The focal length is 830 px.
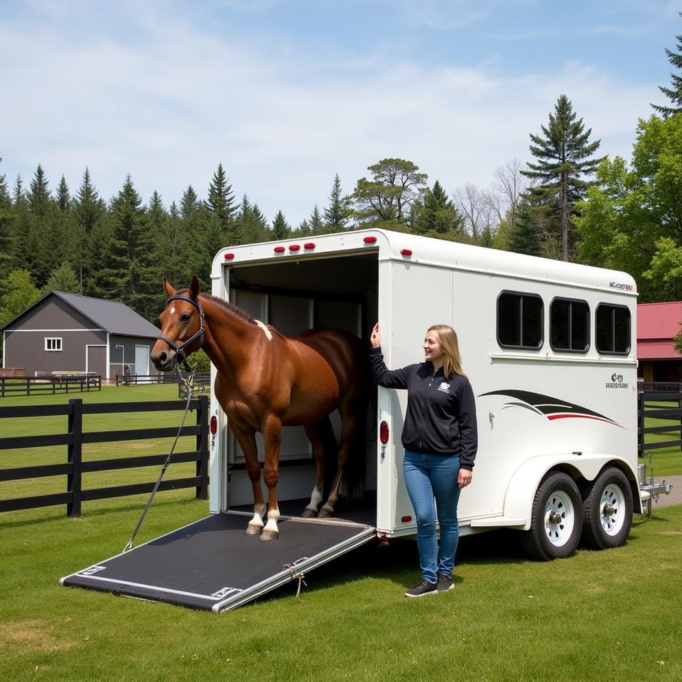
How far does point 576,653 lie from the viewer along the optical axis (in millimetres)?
5085

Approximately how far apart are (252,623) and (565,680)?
7.00 feet

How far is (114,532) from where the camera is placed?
9.08 m

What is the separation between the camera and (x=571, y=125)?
2542 inches

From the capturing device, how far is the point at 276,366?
7.38 metres

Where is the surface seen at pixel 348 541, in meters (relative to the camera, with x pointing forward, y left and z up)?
(6.70, -0.06, -1.62)

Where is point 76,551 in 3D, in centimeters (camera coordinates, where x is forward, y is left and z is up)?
(813, 259, -206)

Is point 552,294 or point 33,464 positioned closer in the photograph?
point 552,294

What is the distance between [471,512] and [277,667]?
3.02 metres

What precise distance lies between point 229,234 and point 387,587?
72.6m

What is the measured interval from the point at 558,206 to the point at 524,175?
378 cm

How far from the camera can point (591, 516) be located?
8.25 meters

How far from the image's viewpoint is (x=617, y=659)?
16.4ft

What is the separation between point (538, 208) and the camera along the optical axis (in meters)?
63.9

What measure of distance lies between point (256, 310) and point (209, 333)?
5.55 ft

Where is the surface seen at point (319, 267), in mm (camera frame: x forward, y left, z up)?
(8893, 231, 790)

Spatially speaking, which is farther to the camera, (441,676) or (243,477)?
(243,477)

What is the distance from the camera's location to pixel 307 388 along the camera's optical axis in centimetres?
774

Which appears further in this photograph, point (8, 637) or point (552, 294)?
point (552, 294)

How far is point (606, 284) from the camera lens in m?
9.15

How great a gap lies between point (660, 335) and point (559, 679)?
46098mm

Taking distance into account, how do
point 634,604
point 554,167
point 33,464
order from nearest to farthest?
1. point 634,604
2. point 33,464
3. point 554,167

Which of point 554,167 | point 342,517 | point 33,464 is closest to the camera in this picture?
point 342,517
